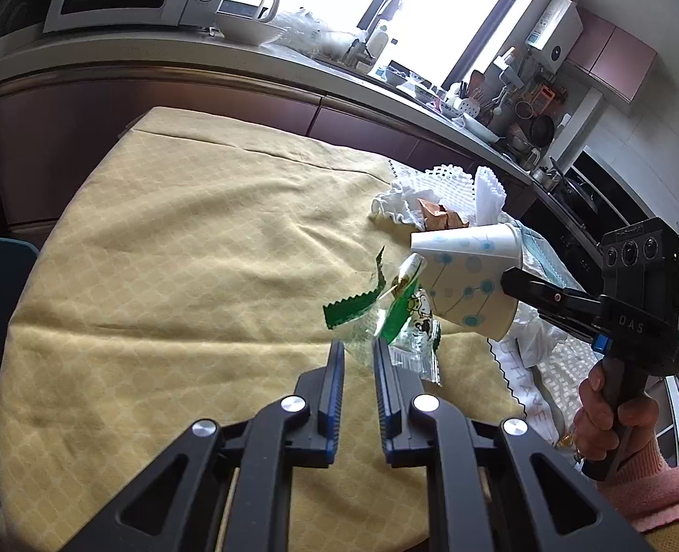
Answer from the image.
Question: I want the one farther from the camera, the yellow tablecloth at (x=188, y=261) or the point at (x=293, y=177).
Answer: the point at (x=293, y=177)

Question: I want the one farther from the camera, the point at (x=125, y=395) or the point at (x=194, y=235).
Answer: the point at (x=194, y=235)

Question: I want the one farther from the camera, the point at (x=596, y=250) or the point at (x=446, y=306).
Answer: the point at (x=596, y=250)

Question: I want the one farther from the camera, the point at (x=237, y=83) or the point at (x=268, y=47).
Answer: the point at (x=268, y=47)

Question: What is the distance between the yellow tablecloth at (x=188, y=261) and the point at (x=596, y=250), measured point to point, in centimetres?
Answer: 169.6 cm

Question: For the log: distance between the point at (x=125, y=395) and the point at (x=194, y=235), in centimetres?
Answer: 11.9 cm

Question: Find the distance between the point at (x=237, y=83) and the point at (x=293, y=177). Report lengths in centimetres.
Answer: 31.1 cm

